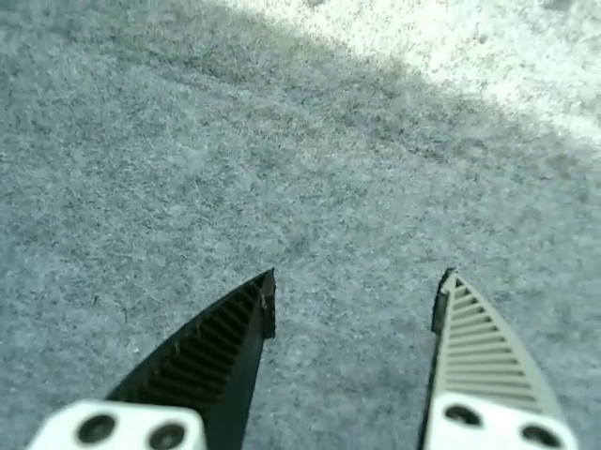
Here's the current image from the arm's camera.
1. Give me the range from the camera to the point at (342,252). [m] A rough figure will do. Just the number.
0.16
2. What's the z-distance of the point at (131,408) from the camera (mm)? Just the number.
76
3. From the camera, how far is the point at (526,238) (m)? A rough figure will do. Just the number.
0.15
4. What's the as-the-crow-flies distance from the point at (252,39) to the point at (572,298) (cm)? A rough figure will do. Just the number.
15
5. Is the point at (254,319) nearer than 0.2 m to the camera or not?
yes
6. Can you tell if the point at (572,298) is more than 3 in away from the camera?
yes
